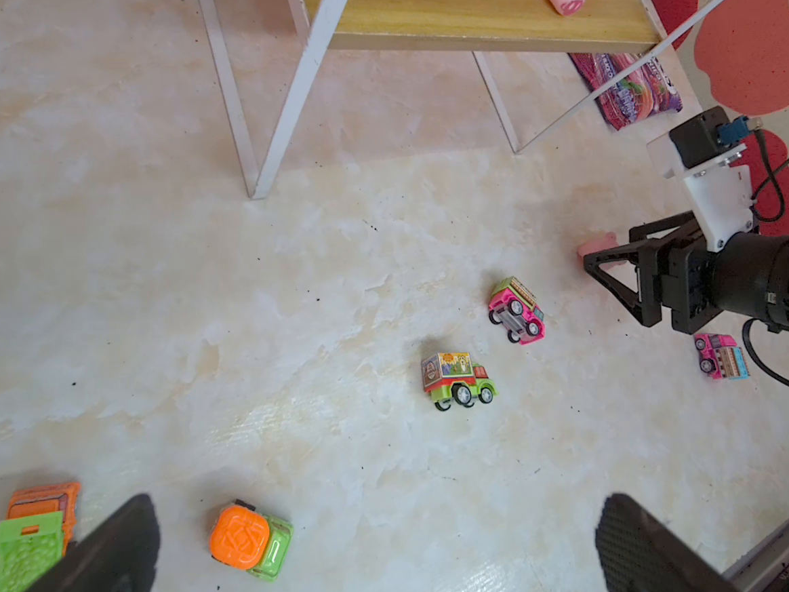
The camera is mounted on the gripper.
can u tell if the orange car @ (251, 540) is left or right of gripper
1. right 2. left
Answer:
2. left
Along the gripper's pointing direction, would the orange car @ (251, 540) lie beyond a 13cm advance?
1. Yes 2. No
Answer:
2. No
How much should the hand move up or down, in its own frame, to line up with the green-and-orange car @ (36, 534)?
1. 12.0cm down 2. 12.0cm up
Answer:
1. 12.0cm down
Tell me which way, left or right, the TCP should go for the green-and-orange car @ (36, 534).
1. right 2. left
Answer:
2. left
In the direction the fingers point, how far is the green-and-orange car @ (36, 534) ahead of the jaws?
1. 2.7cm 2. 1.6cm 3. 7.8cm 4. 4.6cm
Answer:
3. 7.8cm
